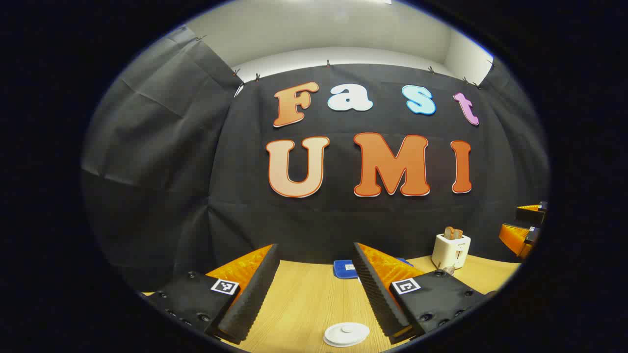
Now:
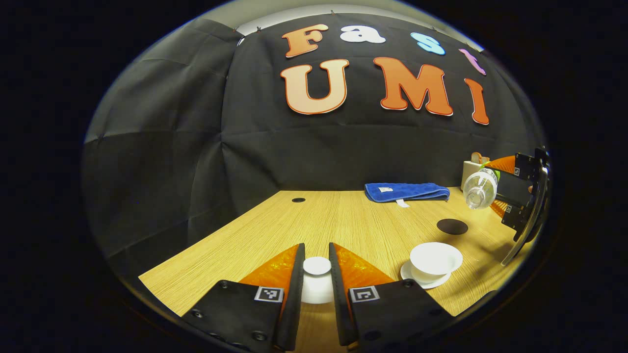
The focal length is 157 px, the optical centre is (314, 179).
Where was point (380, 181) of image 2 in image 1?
[350, 257]
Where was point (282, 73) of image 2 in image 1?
[268, 147]
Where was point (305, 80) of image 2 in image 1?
[287, 158]
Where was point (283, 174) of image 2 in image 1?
[260, 244]
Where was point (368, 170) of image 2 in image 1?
[339, 247]
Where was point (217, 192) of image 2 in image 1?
[200, 249]
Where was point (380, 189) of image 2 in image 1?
[346, 266]
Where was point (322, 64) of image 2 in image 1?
[304, 142]
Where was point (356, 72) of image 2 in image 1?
[335, 152]
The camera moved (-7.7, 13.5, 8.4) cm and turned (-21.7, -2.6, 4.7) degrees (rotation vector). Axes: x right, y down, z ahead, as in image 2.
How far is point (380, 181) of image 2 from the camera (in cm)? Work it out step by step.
In image 1: (350, 257)
Lens distortion: too large to triangulate
Depth by eye ~ 66.0 cm
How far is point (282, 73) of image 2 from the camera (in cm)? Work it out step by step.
In image 1: (268, 147)
Lens distortion: too large to triangulate
Depth by eye ~ 58.9 cm
